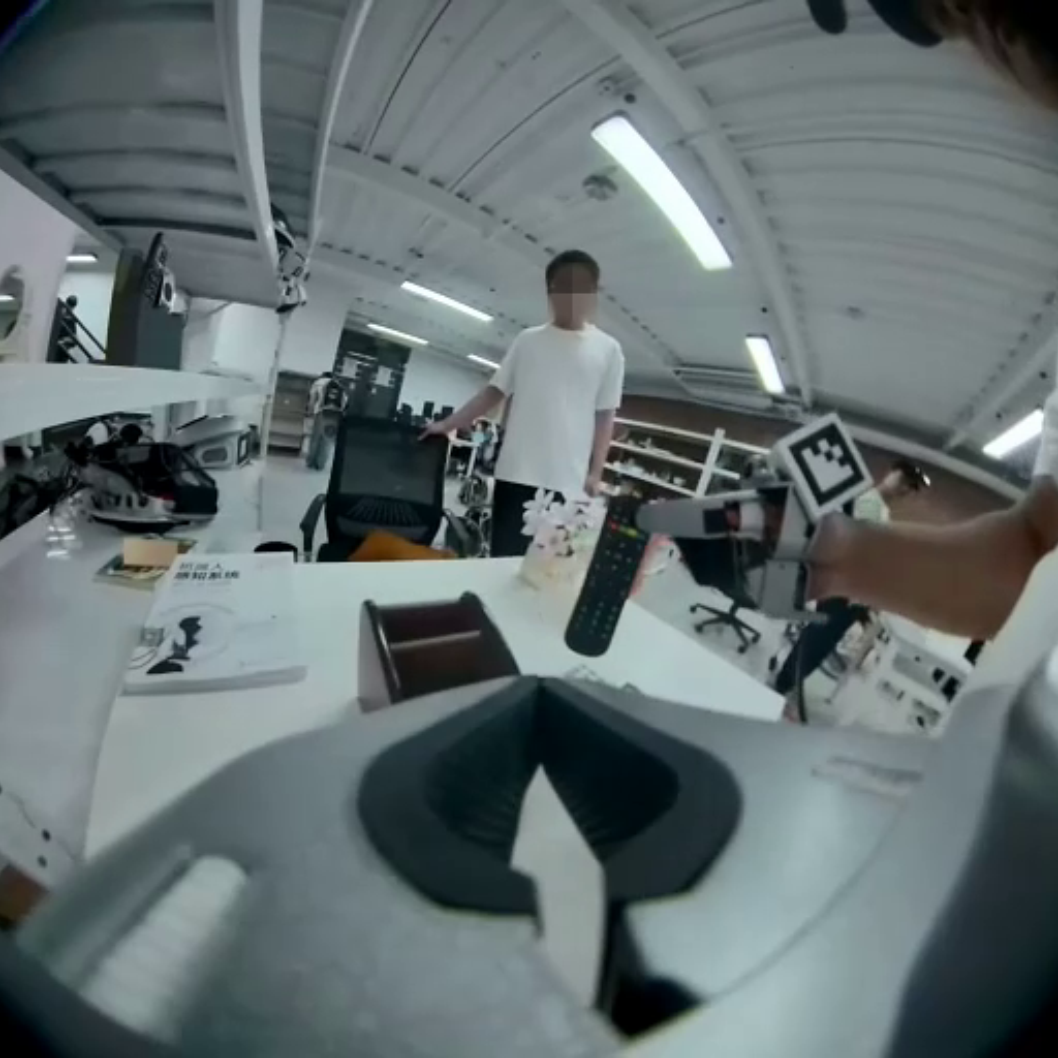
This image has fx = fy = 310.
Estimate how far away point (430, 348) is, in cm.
497.4
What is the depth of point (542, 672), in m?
0.381
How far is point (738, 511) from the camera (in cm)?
22.1
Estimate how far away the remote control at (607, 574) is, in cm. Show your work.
Physical size ≈ 4.5 cm
Edge pixels: (588, 568), (635, 584)
Size in the image = √((635 - 588)² + (584 - 568)²) = 50 px
Depth = focal length · physical size / size in the image = 310 · 4.5 / 50 = 27.9 cm
